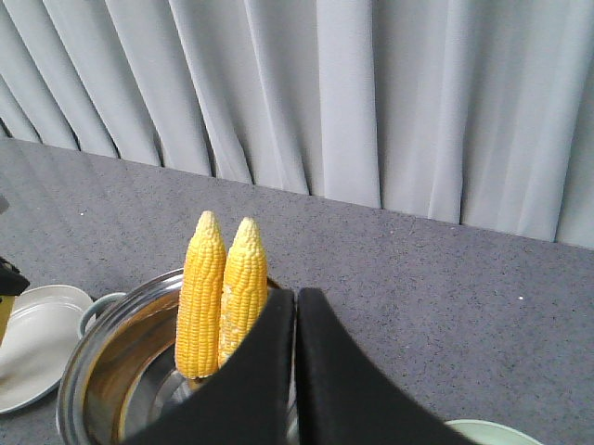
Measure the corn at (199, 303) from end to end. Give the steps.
Physical span ≈ 17.8 cm
Edges: (195, 377), (206, 211)
Apparent span = √((206 − 195)² + (377 − 211)²) = 166 px
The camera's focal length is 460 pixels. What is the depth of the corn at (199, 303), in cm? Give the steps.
Depth = focal length × physical span / apparent span = 460 × 17.8 / 166 = 49.3 cm
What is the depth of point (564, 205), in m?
0.630
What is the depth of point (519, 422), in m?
0.479
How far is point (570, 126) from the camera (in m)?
0.539
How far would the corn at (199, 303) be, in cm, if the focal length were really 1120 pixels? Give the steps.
Depth = focal length × physical span / apparent span = 1120 × 17.8 / 166 = 120.1 cm
